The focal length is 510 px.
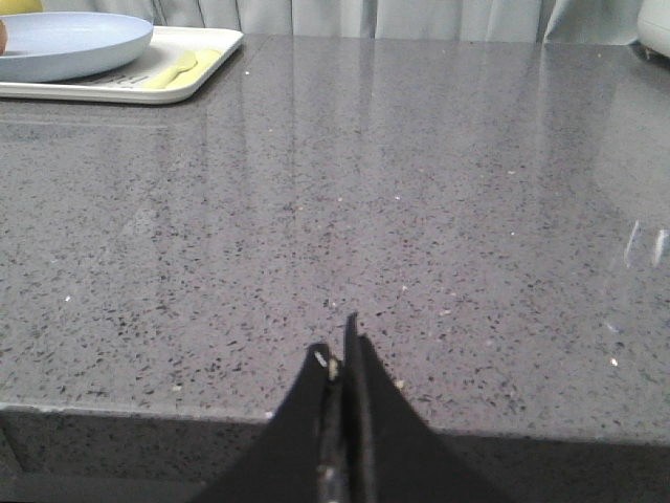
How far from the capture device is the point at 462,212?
0.296 m

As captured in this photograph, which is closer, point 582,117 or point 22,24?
point 582,117

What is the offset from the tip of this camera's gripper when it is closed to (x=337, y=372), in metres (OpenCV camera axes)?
(-0.002, -0.007, -0.019)

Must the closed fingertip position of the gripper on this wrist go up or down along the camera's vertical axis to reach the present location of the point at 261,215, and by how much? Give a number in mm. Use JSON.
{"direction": "up", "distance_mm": 45}

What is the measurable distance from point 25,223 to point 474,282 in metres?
0.233

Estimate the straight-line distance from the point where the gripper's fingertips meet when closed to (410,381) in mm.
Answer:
79

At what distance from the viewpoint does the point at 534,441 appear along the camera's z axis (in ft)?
0.561

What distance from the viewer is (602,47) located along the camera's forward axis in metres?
0.675

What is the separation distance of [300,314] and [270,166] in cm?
15.3

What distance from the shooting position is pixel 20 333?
205mm

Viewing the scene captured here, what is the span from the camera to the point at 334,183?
0.324m

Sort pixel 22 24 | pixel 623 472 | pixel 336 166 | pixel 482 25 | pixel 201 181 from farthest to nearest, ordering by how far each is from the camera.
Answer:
pixel 482 25 → pixel 22 24 → pixel 336 166 → pixel 201 181 → pixel 623 472

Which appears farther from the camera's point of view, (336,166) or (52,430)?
(336,166)

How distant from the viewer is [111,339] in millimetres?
204

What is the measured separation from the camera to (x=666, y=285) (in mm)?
241

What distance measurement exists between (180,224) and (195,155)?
3.61 inches

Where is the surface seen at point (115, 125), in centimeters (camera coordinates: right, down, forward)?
(-16.5, -8.7, 39.7)

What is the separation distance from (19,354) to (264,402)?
97 millimetres

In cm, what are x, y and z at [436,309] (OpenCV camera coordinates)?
(4.5, 3.0, 22.3)

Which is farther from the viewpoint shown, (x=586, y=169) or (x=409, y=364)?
(x=586, y=169)

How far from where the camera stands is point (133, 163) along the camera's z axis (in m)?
0.340

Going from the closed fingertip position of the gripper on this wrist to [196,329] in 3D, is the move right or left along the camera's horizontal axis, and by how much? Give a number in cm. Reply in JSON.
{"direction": "left", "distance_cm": 5.8}

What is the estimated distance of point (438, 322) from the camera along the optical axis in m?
0.216

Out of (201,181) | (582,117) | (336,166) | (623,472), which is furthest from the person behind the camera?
(582,117)

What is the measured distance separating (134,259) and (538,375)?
0.186 metres

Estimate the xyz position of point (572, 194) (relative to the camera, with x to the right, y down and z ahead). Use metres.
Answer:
(0.148, -0.028, 0.318)

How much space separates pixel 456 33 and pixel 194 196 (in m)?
0.531
